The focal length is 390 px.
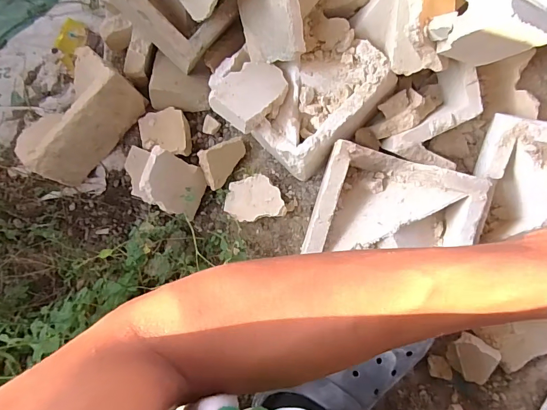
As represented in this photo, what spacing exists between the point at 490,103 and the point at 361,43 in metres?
0.220

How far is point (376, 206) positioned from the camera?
0.517m

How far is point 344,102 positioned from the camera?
1.745 feet

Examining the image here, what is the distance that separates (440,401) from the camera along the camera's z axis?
553 mm

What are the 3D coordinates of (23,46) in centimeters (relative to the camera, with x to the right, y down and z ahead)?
(-46.0, -29.1, 71.3)

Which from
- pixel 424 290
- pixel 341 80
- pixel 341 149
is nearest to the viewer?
pixel 424 290

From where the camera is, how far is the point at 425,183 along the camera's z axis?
506mm

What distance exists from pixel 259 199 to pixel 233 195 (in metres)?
0.043

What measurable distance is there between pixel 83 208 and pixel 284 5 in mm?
463

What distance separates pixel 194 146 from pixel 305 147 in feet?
0.741

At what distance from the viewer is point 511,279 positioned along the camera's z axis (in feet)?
0.584

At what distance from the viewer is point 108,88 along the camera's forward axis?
0.593 meters

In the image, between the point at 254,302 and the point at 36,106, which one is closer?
the point at 254,302

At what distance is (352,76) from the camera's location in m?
0.534

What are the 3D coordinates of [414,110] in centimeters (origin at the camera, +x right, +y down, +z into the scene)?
(19.8, -13.3, 54.5)

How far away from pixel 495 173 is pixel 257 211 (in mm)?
325

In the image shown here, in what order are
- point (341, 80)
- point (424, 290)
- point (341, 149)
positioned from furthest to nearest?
point (341, 80)
point (341, 149)
point (424, 290)

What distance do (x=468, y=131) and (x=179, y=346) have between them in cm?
56.9

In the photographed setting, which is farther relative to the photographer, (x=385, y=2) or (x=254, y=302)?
(x=385, y=2)

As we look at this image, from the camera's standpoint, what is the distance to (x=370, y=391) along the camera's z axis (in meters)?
0.416

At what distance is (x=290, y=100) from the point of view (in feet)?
1.787

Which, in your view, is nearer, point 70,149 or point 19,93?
point 70,149

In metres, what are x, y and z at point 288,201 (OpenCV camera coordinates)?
(0.023, -0.005, 0.603)
